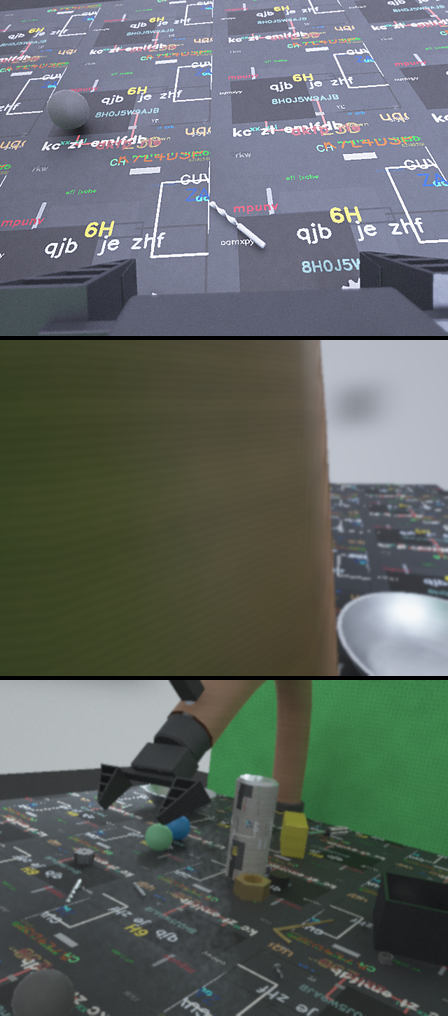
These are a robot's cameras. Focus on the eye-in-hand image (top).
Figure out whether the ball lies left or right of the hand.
Left.
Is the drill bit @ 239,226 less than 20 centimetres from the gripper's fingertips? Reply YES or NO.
YES.
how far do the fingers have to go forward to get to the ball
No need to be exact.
19 centimetres.
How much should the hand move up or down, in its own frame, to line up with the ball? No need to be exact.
Up: 9 centimetres.
